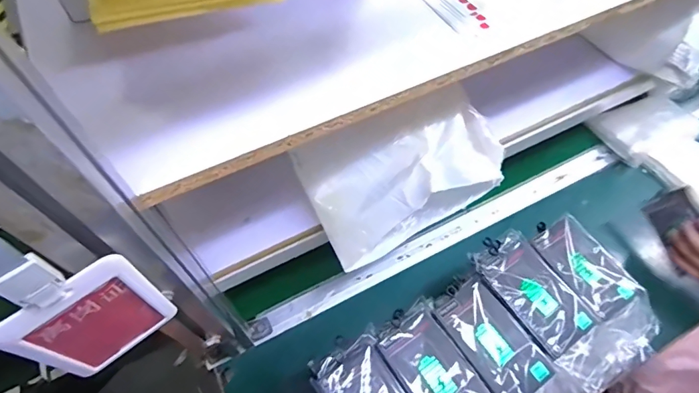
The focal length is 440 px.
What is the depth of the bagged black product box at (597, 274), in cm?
62.6
